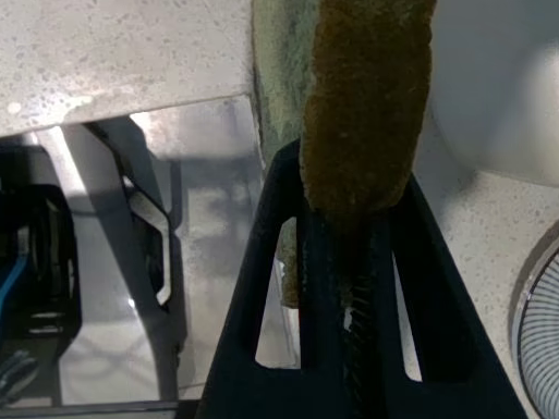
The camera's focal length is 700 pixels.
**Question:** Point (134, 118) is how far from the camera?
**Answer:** 17 in

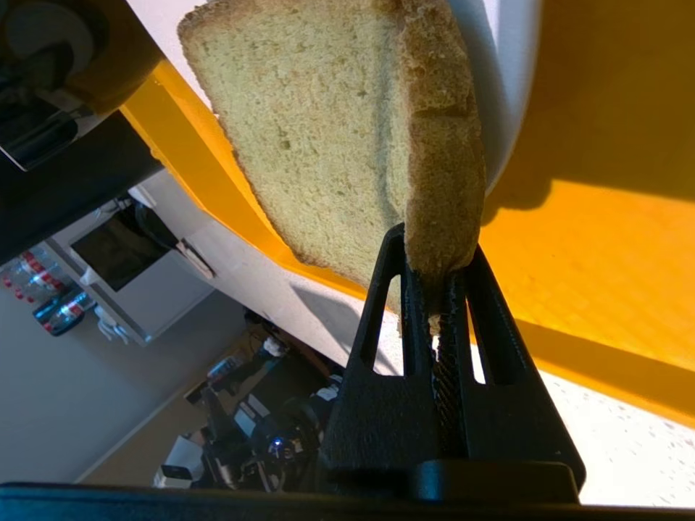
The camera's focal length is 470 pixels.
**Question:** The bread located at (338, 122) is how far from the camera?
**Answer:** 5 in

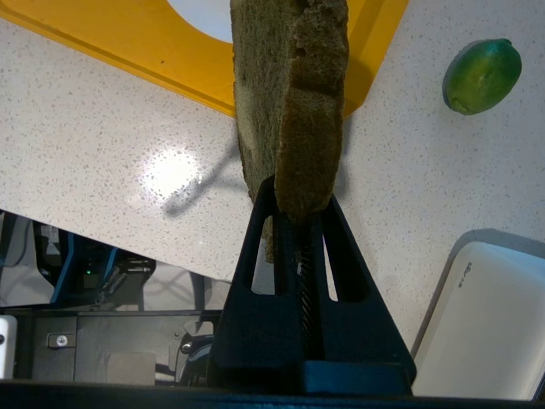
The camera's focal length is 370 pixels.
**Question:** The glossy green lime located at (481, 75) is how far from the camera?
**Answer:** 15 in

